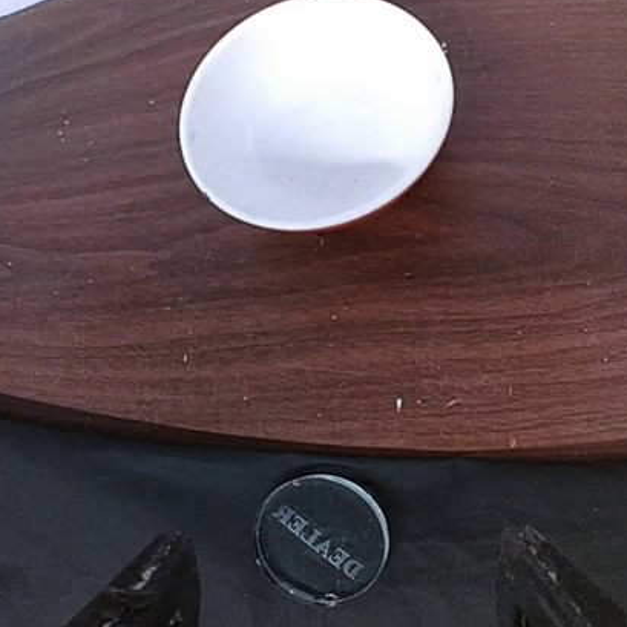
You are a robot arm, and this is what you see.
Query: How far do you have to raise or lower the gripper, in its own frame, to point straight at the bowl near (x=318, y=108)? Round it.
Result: 3 inches up.
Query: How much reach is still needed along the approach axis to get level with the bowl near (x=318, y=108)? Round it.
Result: About 8 inches.
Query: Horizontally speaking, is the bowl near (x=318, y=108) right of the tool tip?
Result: no
